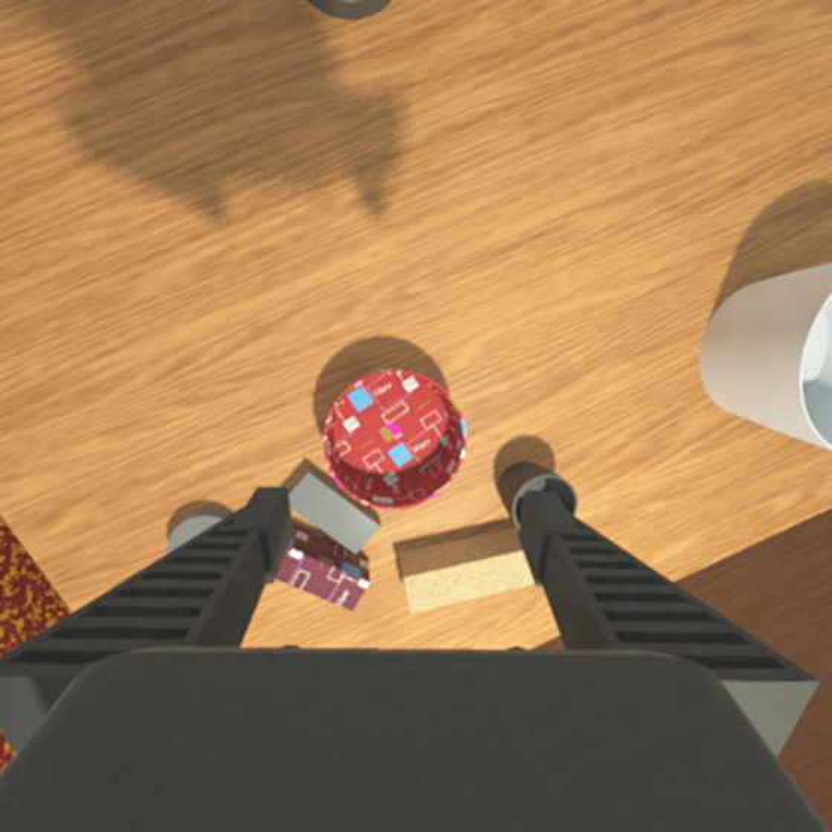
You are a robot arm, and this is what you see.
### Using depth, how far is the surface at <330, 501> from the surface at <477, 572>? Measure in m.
0.140

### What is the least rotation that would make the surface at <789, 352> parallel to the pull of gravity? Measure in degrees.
5

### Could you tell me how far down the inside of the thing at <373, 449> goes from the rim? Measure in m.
0.040

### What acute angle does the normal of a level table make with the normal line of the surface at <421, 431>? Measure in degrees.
0

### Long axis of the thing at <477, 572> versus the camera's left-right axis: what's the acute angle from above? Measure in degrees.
9

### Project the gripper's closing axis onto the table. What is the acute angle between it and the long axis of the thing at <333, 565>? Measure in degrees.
29

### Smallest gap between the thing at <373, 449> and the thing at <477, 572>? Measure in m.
0.063

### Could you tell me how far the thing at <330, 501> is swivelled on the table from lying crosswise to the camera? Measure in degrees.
42

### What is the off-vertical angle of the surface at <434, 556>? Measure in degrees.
0

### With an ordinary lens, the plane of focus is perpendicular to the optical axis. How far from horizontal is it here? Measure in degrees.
14

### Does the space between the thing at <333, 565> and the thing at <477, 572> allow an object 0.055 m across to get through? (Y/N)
N

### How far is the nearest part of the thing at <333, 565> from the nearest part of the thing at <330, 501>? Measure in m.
0.007

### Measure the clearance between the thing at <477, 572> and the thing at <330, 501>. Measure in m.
0.037

